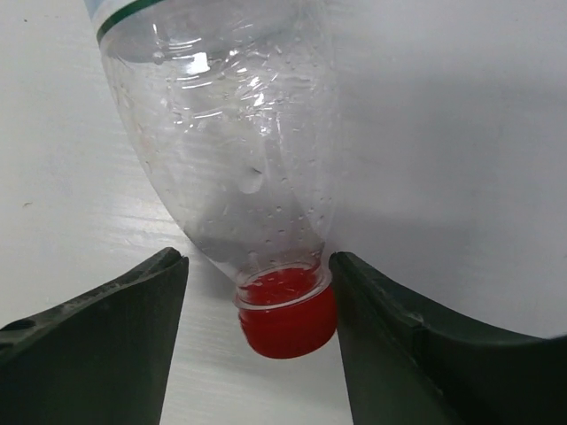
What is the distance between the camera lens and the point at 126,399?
3.39 inches

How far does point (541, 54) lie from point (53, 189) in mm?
194

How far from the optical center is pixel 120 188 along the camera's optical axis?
0.518 ft

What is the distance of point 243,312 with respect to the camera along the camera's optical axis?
12.5 cm

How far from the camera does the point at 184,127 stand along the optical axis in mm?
120

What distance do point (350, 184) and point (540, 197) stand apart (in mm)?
68

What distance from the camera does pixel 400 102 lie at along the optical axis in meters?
0.14

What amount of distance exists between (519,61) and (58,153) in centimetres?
18.0

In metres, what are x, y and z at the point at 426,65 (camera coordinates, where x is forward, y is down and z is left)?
(0.135, -0.051, -0.050)

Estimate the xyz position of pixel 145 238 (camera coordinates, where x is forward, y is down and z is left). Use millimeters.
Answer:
(162, 11, 60)

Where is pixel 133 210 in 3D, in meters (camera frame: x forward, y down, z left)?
(0.160, -0.001, 0.064)

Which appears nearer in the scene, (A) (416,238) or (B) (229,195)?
(B) (229,195)

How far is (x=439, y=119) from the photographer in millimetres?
139

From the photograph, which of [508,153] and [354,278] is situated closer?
[354,278]

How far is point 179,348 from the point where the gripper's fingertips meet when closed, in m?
0.06

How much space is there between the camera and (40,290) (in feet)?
0.57

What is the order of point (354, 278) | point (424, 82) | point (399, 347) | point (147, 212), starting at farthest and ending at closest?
point (147, 212), point (424, 82), point (354, 278), point (399, 347)

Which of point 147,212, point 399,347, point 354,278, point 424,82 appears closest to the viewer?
point 399,347

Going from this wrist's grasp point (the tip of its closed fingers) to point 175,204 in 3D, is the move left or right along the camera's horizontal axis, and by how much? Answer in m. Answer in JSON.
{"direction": "left", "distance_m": 0.026}

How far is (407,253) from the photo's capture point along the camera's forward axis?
15.2cm

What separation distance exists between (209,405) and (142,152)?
124 mm

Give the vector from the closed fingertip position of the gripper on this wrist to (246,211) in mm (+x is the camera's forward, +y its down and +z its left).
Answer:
(-24, -18, 1)

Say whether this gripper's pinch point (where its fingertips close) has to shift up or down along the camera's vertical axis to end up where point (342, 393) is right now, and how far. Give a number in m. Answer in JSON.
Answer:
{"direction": "down", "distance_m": 0.063}

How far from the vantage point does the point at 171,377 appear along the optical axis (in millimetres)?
178

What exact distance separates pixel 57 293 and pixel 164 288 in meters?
0.09

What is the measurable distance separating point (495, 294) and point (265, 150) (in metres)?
0.11
